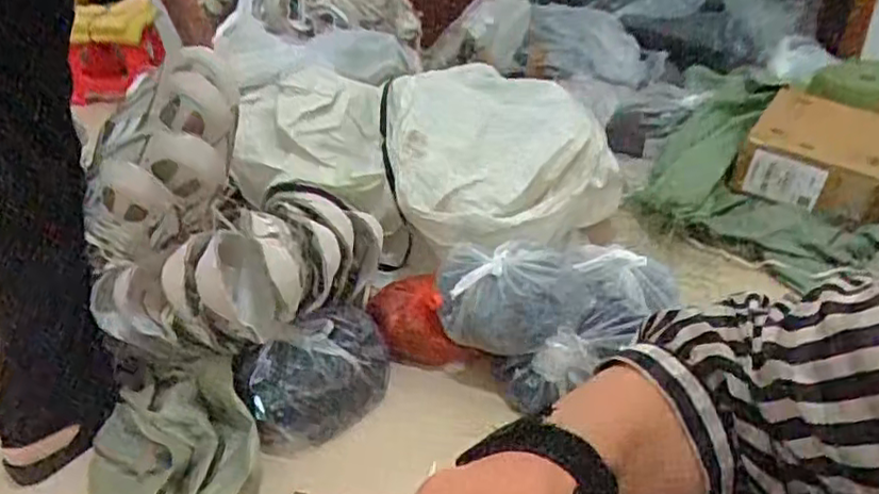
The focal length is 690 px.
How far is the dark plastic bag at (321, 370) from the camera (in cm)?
104.3
